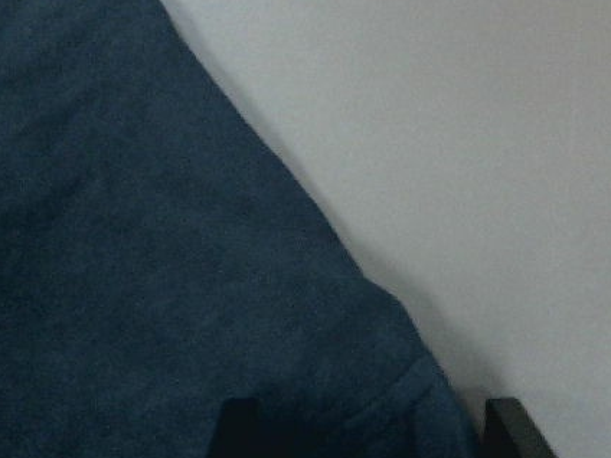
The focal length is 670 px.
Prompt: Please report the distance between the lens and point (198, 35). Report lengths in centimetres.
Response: Approx. 18.8 cm

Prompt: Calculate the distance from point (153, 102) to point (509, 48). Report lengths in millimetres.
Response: Approx. 101 mm

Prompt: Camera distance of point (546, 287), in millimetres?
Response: Approx. 168 mm

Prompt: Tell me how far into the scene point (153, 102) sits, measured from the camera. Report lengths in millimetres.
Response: Approx. 191 mm

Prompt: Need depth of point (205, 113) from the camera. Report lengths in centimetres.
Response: Approx. 19.0 cm

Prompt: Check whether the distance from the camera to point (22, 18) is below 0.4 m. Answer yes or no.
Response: Yes

